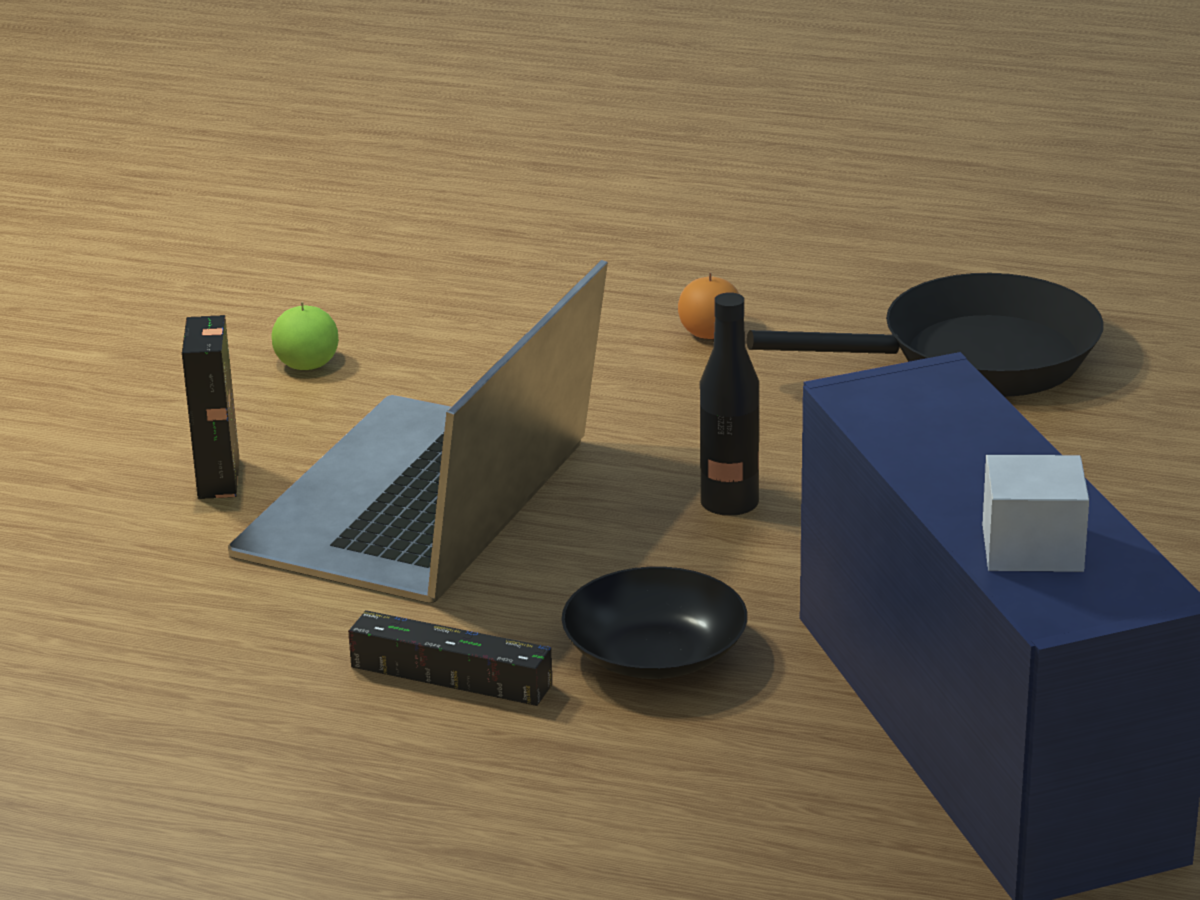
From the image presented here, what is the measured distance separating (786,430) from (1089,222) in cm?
64.5

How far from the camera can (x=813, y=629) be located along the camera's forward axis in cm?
264.8

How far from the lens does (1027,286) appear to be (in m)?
3.205

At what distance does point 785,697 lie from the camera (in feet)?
8.420

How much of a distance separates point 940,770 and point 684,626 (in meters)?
0.352

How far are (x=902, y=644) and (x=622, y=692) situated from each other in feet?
0.941

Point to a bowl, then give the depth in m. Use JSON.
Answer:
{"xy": [654, 621], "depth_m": 2.674}

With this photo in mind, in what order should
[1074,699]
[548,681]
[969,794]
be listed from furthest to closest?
[548,681], [969,794], [1074,699]

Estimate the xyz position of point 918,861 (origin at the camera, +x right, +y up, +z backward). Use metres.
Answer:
(0.268, -0.346, -2.353)

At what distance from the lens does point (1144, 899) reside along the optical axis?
2.302 m

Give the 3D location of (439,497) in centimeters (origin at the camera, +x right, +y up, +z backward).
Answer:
(-15.2, -4.5, -264.9)

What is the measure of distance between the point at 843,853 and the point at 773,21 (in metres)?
1.939

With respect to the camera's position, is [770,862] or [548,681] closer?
[770,862]

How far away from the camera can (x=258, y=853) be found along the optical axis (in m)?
2.384

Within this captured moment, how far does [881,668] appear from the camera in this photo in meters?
2.496

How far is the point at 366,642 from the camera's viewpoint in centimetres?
260.3

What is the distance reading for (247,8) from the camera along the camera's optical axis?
4.146 metres

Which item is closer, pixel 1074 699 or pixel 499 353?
pixel 1074 699
